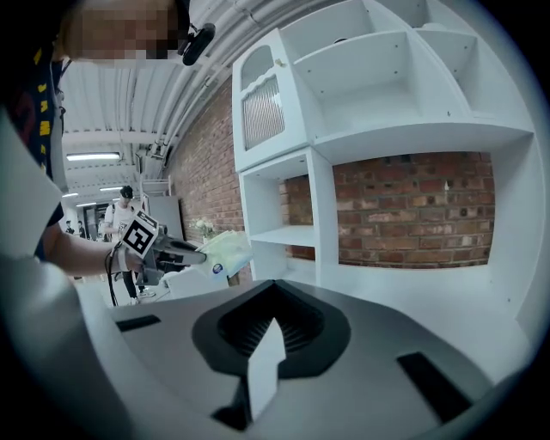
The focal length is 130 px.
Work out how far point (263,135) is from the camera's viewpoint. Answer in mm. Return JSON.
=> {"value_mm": 381}
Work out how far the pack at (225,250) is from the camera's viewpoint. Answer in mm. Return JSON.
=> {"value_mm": 316}
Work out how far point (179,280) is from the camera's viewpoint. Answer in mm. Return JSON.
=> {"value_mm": 737}
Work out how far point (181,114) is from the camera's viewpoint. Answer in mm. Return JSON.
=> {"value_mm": 1290}
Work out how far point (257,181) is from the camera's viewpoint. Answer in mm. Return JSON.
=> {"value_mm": 533}
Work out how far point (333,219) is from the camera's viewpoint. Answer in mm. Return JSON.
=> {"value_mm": 431}
